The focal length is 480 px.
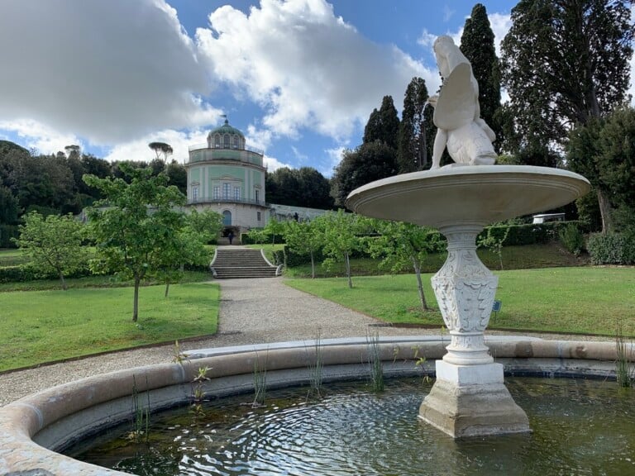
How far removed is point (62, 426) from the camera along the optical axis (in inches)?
156

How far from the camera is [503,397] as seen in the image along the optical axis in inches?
168

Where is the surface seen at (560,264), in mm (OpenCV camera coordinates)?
(13315, 1474, 26078)

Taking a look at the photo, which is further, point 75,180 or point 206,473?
point 75,180

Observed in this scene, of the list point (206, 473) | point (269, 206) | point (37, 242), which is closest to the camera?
point (206, 473)

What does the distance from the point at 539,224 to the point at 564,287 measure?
15777mm

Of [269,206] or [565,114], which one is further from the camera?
[269,206]

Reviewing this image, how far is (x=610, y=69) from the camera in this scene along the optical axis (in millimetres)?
28141

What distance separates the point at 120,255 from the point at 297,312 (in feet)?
16.3

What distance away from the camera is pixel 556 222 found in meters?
29.7

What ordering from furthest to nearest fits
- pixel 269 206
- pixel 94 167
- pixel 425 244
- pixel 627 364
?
pixel 94 167, pixel 269 206, pixel 425 244, pixel 627 364

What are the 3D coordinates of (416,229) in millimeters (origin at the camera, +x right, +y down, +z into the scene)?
(2628, -231, 12641)

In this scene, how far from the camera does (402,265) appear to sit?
1347 cm

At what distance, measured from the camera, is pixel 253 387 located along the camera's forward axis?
5.51 m

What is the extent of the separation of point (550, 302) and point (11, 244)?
44065 millimetres

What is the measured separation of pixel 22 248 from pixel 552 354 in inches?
895

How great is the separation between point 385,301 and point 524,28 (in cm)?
2238

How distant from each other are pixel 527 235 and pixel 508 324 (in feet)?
71.0

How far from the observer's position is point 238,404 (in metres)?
5.10

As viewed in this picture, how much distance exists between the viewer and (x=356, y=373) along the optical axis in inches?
236

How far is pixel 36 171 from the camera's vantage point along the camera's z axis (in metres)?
51.1

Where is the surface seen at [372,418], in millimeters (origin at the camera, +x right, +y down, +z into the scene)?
(530, 1740, 4578)
